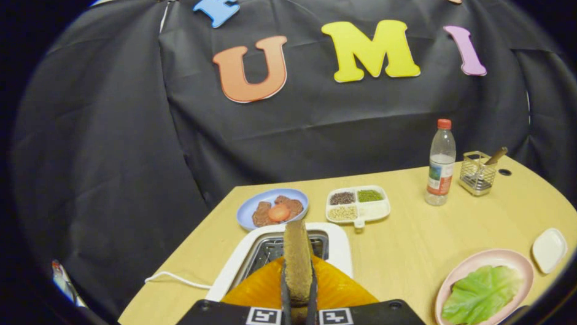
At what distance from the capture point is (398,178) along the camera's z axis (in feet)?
1.885

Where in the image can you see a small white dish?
(549, 249)

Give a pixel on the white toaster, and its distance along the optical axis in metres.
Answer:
[337,238], 0.180 metres

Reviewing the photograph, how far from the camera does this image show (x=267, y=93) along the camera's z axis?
73.8cm

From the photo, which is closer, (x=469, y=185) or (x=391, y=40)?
(x=469, y=185)

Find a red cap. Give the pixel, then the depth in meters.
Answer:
[444, 125], 0.327 meters

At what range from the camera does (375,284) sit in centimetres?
24.2

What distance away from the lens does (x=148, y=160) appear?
61.6 cm

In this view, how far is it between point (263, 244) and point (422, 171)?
1.978 ft

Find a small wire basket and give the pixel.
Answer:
(477, 176)

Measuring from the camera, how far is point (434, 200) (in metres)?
0.384

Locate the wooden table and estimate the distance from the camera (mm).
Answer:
[417, 238], 315 mm

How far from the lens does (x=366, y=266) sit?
0.292 meters

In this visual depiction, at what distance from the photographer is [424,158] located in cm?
71.0

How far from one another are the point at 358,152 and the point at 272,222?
48.1 centimetres

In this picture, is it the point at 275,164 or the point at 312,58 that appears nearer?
the point at 312,58

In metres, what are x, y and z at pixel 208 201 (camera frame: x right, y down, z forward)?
(-0.380, 0.204, 0.860)

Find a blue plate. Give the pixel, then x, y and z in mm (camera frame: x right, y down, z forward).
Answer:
[251, 204], at (-115, 149, 595)

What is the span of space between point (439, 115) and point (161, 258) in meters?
1.342

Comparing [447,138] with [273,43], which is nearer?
[447,138]

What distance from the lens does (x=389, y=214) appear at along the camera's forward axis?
42.3 centimetres

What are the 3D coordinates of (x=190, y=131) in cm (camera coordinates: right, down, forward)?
(-42.4, -15.2, 77.0)

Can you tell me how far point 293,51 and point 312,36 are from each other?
4.36 inches
